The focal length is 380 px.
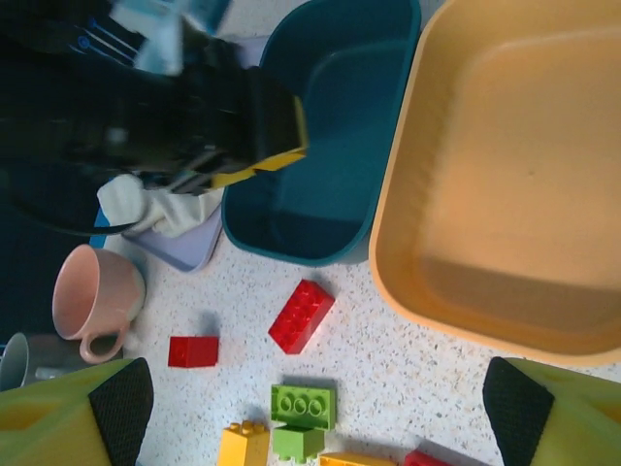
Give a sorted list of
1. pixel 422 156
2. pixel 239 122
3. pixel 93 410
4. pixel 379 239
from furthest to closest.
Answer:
pixel 422 156 → pixel 379 239 → pixel 239 122 → pixel 93 410

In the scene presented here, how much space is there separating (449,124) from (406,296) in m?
0.15

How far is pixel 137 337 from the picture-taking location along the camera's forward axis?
1.660 feet

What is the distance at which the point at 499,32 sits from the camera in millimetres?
284

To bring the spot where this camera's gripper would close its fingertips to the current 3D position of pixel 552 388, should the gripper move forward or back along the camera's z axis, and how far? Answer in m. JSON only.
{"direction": "back", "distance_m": 0.022}

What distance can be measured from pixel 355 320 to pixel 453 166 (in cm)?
15.3

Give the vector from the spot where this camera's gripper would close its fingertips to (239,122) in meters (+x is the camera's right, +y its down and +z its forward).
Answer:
(-0.044, -0.101, 0.127)

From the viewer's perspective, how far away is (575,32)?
267mm

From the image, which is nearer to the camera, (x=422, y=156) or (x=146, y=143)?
(x=146, y=143)

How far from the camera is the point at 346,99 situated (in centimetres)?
38.7

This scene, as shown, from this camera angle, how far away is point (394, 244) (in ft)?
0.93

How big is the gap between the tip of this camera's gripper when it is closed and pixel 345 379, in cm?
24.9

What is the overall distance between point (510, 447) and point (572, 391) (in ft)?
0.07

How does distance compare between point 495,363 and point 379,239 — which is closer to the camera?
point 495,363

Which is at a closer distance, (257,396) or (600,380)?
(600,380)

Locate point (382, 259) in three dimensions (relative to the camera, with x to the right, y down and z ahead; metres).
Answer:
(0.050, 0.016, 0.266)

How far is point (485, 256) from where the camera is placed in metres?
0.28

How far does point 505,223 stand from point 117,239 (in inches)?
21.26

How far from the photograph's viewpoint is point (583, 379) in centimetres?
7.5

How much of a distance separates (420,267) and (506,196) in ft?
0.27

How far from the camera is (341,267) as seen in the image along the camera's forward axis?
1.152 ft

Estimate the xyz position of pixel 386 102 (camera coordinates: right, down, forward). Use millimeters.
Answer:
(71, -127, 358)

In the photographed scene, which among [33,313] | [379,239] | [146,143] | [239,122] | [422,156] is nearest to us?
[146,143]

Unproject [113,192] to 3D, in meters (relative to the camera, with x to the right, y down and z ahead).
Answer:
(-0.276, -0.061, 0.524)

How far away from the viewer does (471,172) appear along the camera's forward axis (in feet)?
0.98

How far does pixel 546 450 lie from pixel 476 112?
28.8 centimetres

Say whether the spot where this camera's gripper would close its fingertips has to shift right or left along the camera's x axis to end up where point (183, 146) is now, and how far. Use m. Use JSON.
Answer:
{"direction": "left", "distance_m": 0.072}
